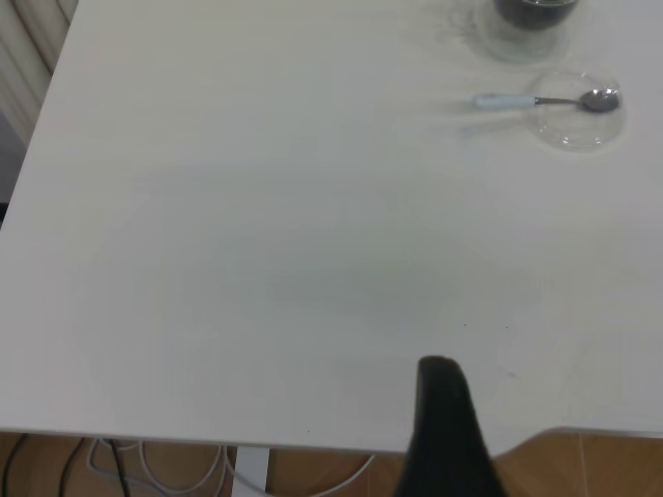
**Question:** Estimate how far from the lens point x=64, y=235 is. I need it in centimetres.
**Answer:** 52.1 cm from the camera.

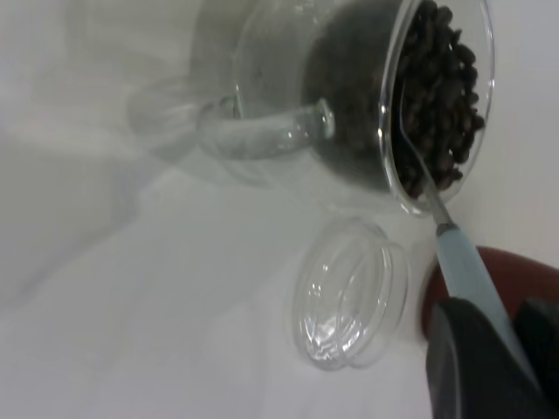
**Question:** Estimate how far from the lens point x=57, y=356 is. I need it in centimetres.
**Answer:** 18.4 cm from the camera.

